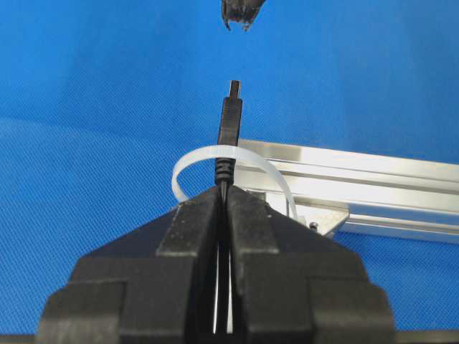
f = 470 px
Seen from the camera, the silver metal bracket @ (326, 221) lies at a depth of 20.8 cm.
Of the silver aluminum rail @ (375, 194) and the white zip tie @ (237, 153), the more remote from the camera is the silver aluminum rail.
